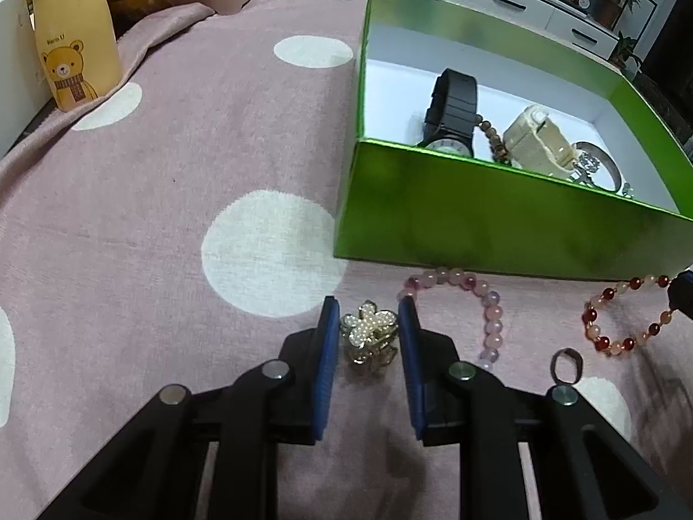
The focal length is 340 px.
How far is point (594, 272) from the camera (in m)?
0.173
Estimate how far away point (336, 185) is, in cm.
18.8
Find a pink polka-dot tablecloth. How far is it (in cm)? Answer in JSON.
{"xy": [145, 200], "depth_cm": 15.7}
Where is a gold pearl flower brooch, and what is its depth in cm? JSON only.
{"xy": [370, 339], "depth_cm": 11.8}
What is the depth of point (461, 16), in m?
0.240
